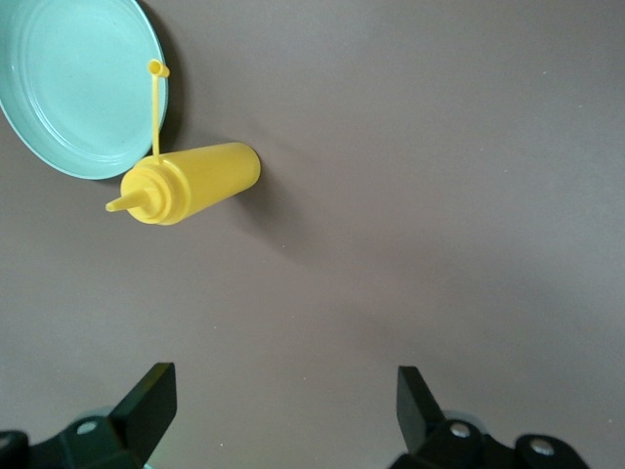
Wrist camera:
To centre the plate at pixel <78, 89>, which direction would be counterproductive to pan, right or left?
Options: left | right
right
Suppose the plate at pixel <78, 89> gets bumped rightward in the photo. Does that move it toward the centre?
Options: no | yes
yes
